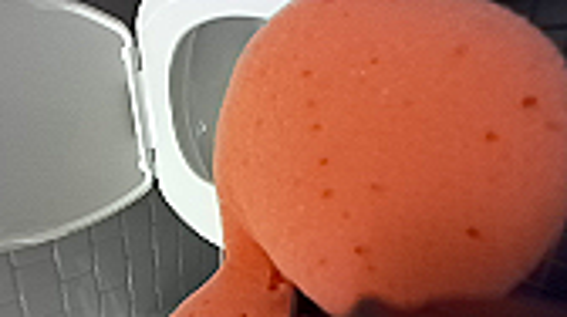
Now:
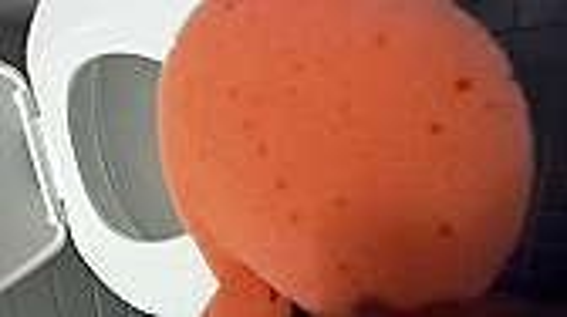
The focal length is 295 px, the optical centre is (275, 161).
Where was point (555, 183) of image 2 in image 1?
out of view
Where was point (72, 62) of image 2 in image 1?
[184, 23]
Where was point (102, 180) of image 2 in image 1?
[188, 135]
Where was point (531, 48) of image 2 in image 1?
out of view
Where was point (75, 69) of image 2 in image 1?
[186, 30]
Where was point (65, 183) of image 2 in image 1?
[158, 133]
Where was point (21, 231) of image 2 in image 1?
[118, 171]
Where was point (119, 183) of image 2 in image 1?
[201, 140]
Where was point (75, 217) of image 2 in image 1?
[163, 164]
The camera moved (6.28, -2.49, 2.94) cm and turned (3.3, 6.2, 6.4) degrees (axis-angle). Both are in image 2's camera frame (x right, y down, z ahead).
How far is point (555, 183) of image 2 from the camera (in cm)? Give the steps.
Same point in image 1: out of view, so can't triangulate
Depth by eye ≈ 41.4 cm
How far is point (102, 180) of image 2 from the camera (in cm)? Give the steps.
Same point in image 1: (188, 135)
Lens distortion: small
With the camera's turn undone = (188, 135) rotated by (-3.3, -6.2, -6.4) degrees = (151, 163)
Shift in x = 151 − 102 = 49 px
Pixels from centre = 151 − 275 = -124 px
Depth = (focal length × move right − pixels from centre × move ahead) / shift = (295 × 6.28 − (-124) × 2.94) / 49 = (1852.6 − (-364.56)) / 49 = 2217.16 / 49 = 45.2 cm
